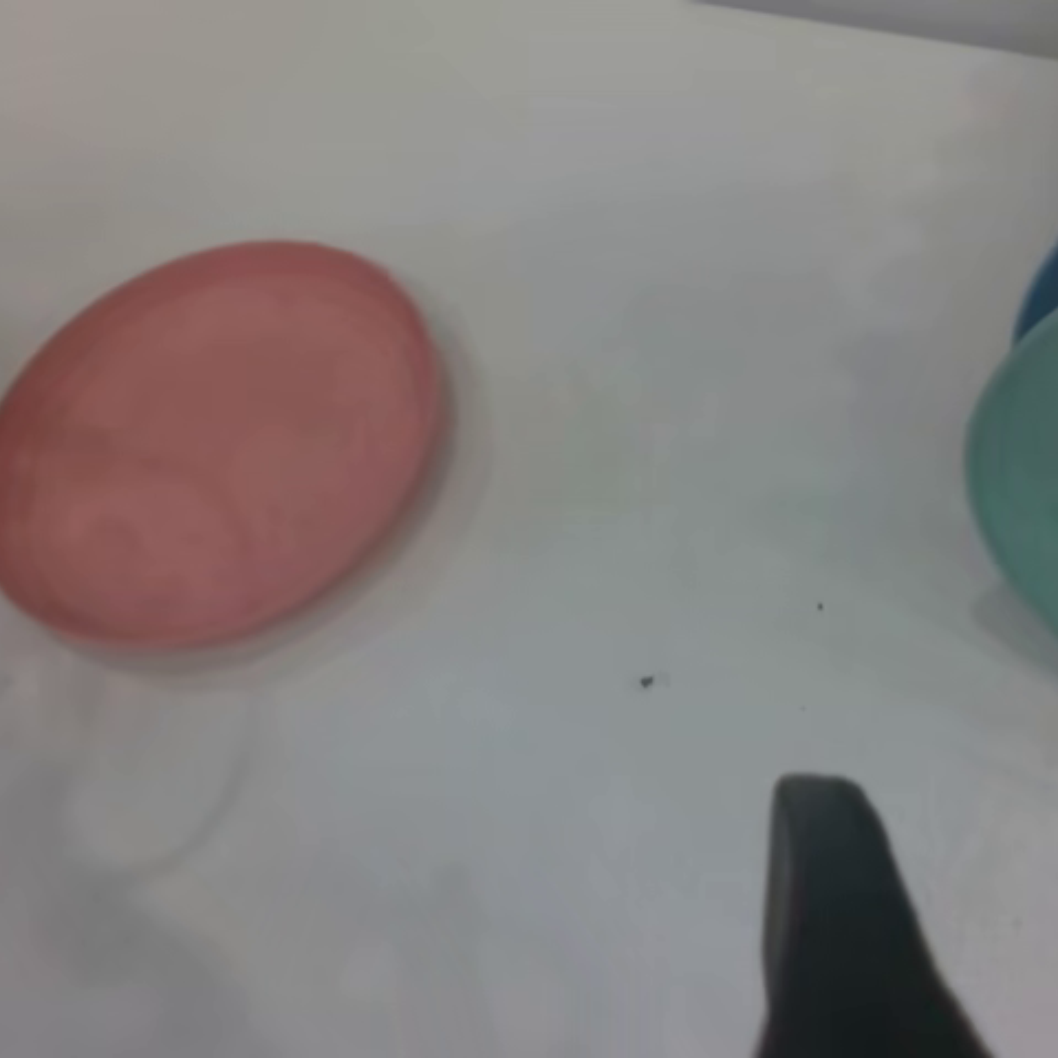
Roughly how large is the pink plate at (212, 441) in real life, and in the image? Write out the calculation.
True size ≈ 20.5 cm
Edge pixels: (10, 596), (407, 298)
Size in the image = √((407 - 10)² + (596 - 298)²) = 496 px
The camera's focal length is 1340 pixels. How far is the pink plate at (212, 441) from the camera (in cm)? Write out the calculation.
Depth = focal length × true size / size in the image = 1340 × 20.5 / 496 = 55.4 cm
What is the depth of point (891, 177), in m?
0.569
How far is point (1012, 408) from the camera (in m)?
0.352
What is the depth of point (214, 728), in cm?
50.2
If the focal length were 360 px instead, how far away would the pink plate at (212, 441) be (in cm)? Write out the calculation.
Depth = focal length × true size / size in the image = 360 × 20.5 / 496 = 14.9 cm
